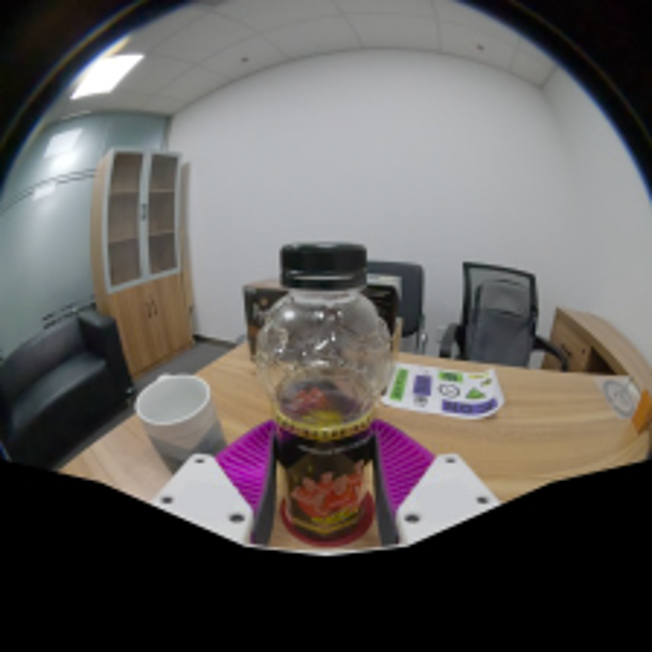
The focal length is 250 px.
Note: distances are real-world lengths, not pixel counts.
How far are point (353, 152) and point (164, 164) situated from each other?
162.3 centimetres

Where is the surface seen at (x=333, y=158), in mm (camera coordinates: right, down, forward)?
(37, -1079, 1400)

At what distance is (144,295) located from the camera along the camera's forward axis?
166.7cm

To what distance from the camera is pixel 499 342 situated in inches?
35.07

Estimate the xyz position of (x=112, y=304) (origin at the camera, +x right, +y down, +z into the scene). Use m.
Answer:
(-1.624, -0.154, 1.378)

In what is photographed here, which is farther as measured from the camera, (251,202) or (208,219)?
(208,219)

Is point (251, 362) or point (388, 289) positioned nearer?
point (388, 289)

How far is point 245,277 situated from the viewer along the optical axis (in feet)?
6.321

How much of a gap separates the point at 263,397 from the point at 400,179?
1473 mm

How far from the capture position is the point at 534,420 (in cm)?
27.0

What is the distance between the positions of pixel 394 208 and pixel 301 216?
2.049 feet

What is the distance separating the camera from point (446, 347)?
0.866 m

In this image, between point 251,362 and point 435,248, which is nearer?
point 251,362

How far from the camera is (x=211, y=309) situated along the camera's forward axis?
7.125ft

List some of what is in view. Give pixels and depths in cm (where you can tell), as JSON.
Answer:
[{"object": "wooden table", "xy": [525, 443], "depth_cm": 23.4}, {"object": "flat printed packet", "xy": [440, 385], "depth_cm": 39.5}, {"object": "wooden cabinet", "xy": [144, 257], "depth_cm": 161.0}, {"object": "white cup", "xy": [179, 414]}, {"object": "clear plastic bottle", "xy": [321, 365]}, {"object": "dark sofa", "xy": [50, 385]}]

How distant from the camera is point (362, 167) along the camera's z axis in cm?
136.5

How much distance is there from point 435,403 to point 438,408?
0.044ft

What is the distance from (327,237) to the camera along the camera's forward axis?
1601 mm
